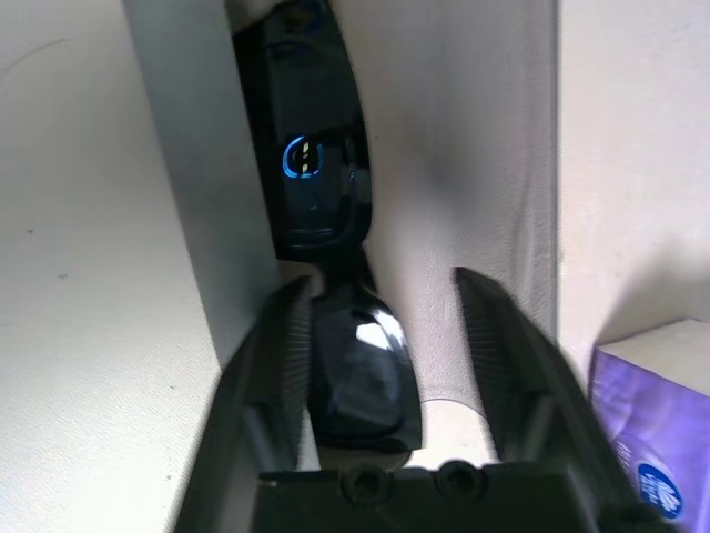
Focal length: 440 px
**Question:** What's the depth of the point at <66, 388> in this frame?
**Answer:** 13.3 centimetres

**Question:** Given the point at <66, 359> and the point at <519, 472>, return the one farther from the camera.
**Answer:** the point at <66, 359>

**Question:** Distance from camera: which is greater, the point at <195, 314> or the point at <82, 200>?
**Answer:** the point at <195, 314>

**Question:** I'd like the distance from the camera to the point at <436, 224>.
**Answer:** 17.1 centimetres

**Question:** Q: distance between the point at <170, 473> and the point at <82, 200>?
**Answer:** 9.9 centimetres

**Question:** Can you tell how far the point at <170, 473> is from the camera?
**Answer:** 15.5 centimetres

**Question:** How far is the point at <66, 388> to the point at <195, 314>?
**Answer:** 4.4 centimetres

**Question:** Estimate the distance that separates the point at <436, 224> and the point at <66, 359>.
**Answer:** 13.4 centimetres

